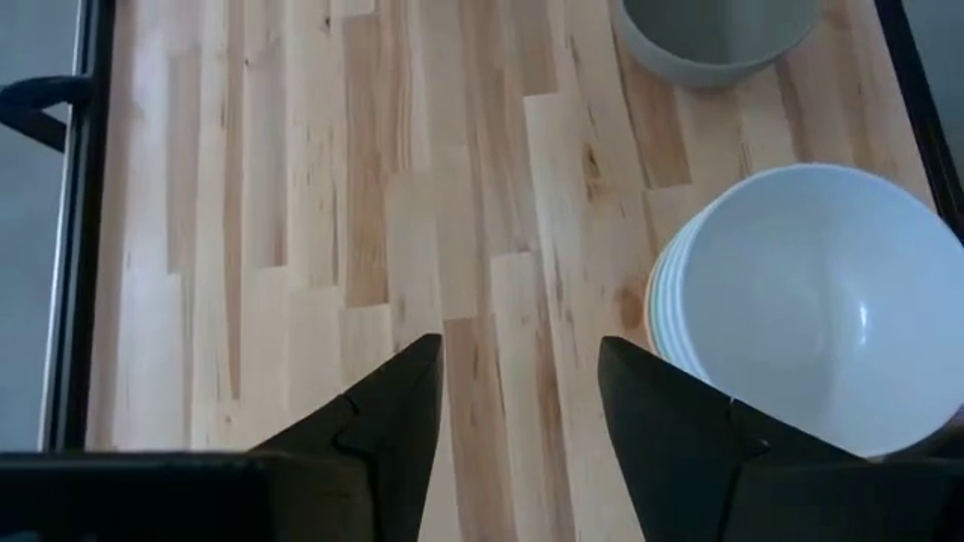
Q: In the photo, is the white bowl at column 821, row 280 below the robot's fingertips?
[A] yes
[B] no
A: B
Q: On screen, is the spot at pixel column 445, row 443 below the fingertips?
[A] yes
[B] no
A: A
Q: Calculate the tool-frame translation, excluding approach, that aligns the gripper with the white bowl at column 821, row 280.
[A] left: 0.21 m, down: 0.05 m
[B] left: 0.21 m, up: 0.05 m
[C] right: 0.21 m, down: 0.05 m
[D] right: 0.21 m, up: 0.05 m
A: C
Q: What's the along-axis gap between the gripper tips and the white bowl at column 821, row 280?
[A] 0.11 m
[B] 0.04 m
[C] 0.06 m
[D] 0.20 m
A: D
